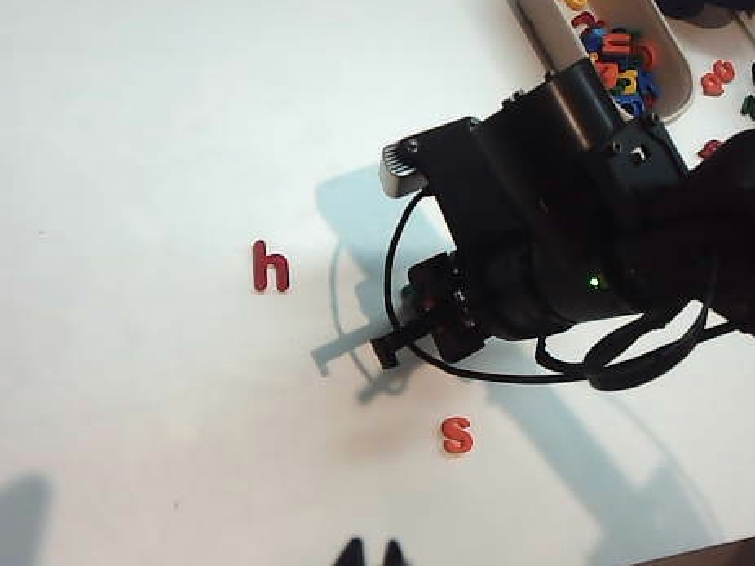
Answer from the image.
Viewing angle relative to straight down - 28 degrees
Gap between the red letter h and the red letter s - 0.132 m
